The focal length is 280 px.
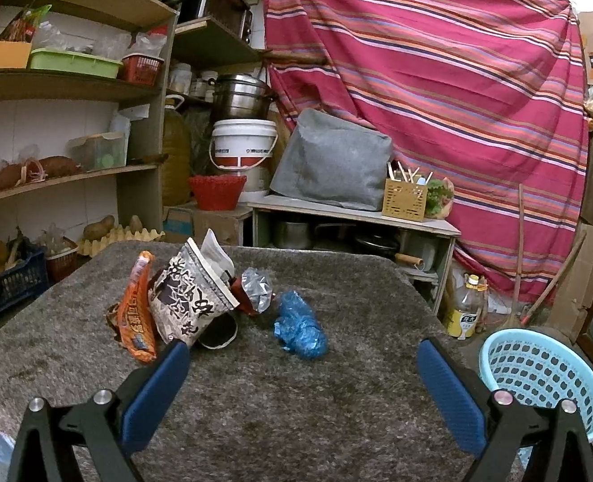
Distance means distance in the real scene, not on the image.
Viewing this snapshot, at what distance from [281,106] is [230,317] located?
125.3 centimetres

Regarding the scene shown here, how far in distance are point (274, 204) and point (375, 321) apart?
0.711 m

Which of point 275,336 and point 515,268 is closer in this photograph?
point 275,336

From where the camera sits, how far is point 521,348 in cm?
32.8

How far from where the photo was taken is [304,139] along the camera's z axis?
1.015 metres

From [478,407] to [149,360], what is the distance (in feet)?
1.057

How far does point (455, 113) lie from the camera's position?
1.050 meters

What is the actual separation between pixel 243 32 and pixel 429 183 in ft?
3.825

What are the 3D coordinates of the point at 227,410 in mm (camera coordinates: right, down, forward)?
(-67, 161, 222)

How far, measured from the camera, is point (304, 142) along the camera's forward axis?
1024 mm

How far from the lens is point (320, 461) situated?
0.172 m

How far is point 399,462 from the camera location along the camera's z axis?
0.164 meters

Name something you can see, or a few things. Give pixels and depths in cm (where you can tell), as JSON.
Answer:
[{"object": "low grey table", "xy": [354, 219]}, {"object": "black-and-white printed bag", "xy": [189, 300], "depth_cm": 27.2}, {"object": "light blue plastic basket", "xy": [542, 376]}, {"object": "oil bottle", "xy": [463, 309], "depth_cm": 104.3}, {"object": "blue crumpled bag", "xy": [300, 327], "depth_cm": 30.9}, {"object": "white bucket", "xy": [245, 143], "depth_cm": 112.0}]

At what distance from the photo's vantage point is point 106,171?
67.8cm

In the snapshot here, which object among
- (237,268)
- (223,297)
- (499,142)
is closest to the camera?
(223,297)

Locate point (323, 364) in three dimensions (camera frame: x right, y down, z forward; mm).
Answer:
(31, 143, 298)

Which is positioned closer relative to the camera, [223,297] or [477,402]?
[477,402]

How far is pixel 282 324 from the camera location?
1.054 ft
